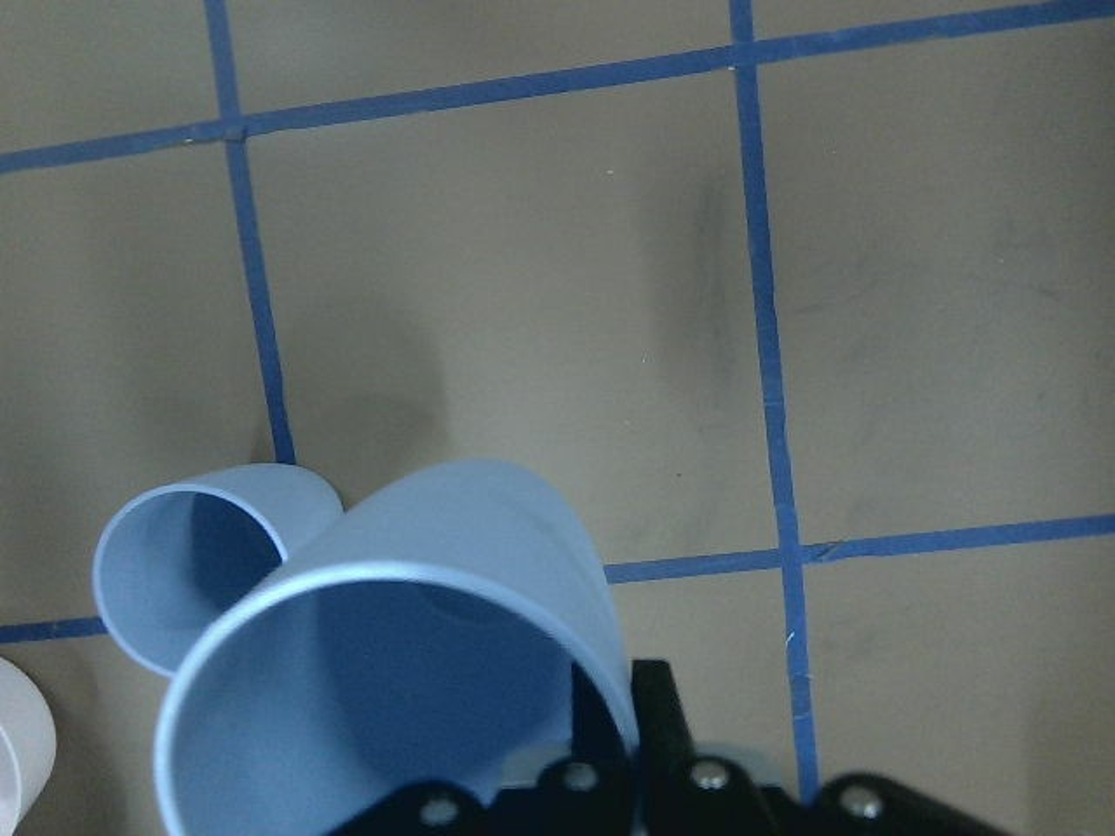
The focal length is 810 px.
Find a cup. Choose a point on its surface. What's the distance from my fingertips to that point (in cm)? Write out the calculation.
Where the fingertips would meet: pixel (620, 709), depth ≈ 16.0 cm
Cup: pixel (192, 544), depth ≈ 36.6 cm
Forward = object depth − fingertip depth = 36.6 − 16.0 = 20.6 cm
Right of the fingertips ≈ -17.8 cm
Down from the fingertips ≈ -0.1 cm
Straight-line distance = √(forward² + right² + down²) = √(20.6² + (-17.8)² + (-0.1)²) = 27.2 cm
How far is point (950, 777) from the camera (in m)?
0.412
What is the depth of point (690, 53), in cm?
37.1
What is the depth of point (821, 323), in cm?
38.5
